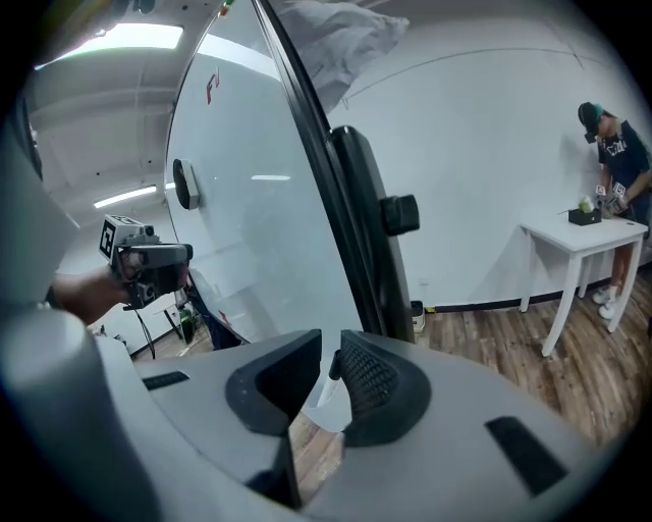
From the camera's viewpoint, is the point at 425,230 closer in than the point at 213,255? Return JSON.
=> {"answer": false}
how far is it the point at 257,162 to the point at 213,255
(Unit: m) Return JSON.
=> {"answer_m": 0.284}
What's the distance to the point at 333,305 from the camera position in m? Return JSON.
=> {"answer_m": 0.147}
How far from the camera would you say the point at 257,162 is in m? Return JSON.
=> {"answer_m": 0.136}
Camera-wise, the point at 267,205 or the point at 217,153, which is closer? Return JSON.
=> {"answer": "point at 267,205"}
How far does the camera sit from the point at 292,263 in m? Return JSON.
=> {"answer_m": 0.158}
